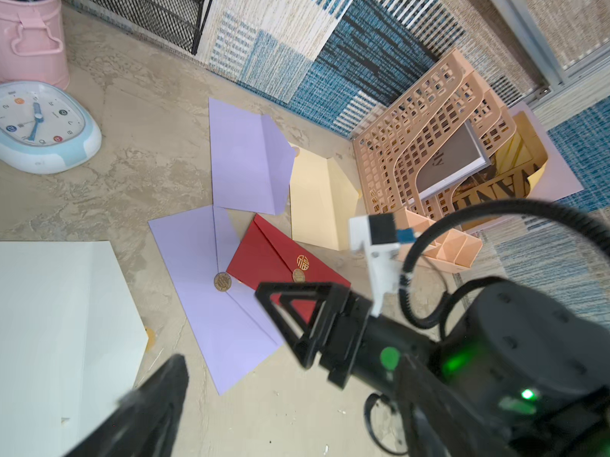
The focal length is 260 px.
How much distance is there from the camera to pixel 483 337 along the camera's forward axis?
5.81 inches

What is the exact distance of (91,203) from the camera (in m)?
0.29

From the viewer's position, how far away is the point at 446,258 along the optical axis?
2.162 ft

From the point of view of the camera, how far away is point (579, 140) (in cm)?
61.3

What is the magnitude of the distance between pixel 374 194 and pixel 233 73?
397 mm

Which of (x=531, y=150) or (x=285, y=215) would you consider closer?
(x=285, y=215)

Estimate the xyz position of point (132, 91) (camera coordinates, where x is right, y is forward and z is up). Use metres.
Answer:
(-0.266, 0.378, 0.198)

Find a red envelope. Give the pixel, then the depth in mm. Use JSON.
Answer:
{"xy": [278, 256], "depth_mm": 415}

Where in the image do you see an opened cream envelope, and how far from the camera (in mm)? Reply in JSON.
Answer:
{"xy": [317, 205], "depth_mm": 521}

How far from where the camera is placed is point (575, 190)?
0.52 metres

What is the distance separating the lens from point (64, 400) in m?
0.22

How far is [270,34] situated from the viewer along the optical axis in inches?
18.48

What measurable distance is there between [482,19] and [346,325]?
640mm

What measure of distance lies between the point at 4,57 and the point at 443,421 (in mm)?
431

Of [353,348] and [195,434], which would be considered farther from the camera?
[195,434]

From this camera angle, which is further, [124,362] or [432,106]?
[432,106]

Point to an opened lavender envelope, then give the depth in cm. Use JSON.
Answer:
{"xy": [246, 158], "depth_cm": 45.7}

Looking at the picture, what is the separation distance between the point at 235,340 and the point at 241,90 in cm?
44.8

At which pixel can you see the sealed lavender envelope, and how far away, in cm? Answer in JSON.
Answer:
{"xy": [198, 277], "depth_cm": 33.0}

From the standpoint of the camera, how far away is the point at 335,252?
498 millimetres

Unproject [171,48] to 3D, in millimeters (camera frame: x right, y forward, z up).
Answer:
(-249, 457, 313)
